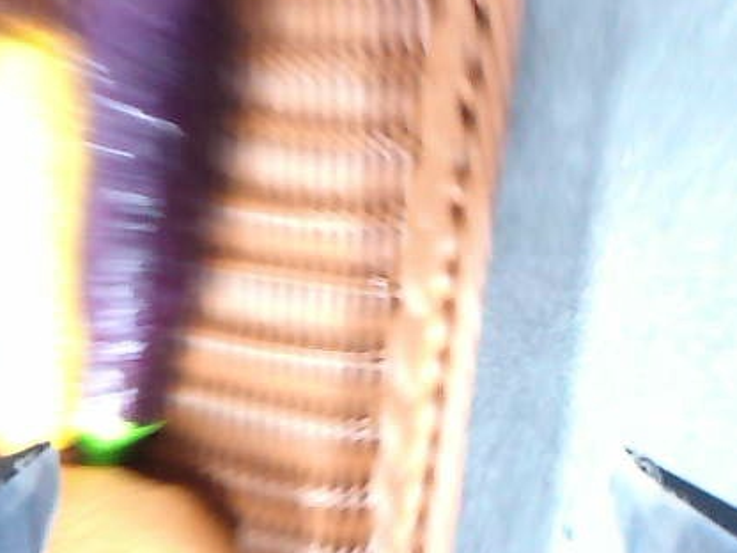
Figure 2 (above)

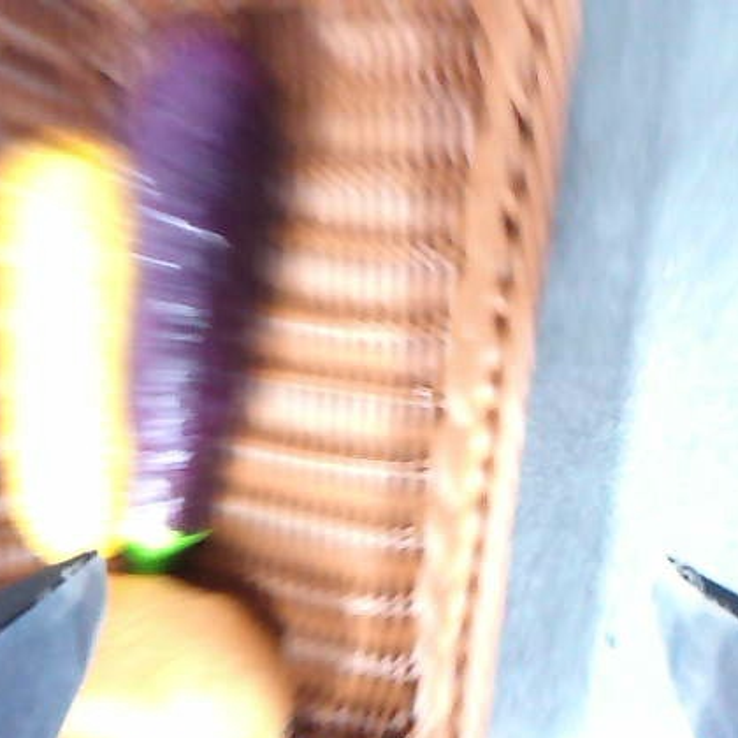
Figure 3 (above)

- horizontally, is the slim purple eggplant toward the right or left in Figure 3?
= left
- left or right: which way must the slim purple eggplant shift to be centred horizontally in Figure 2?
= right
